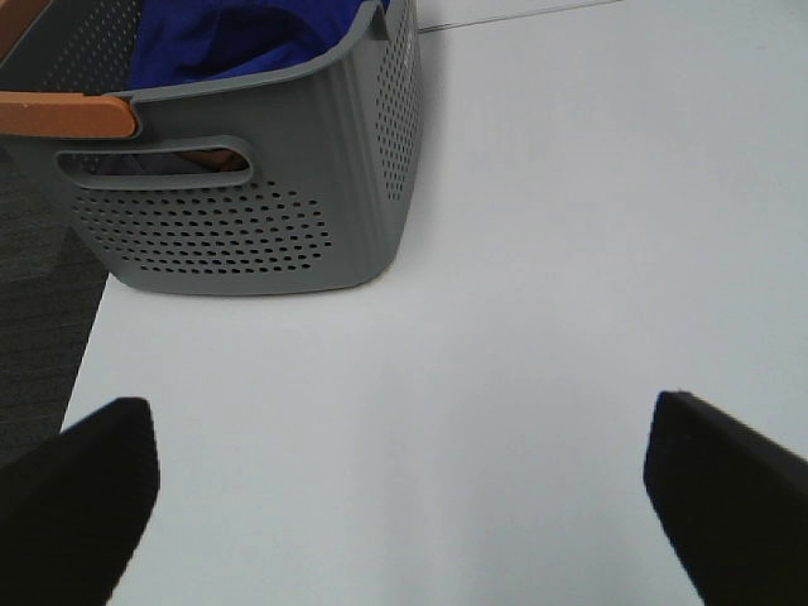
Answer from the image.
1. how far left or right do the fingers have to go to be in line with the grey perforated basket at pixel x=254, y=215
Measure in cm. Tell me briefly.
Probably 9.0 cm to the left.
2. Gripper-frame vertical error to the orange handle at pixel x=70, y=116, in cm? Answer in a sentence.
Nudge it 3.3 cm up.
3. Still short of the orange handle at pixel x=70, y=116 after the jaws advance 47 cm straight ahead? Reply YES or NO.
NO
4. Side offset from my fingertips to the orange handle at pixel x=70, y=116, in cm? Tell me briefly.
From here, 17.2 cm to the left.
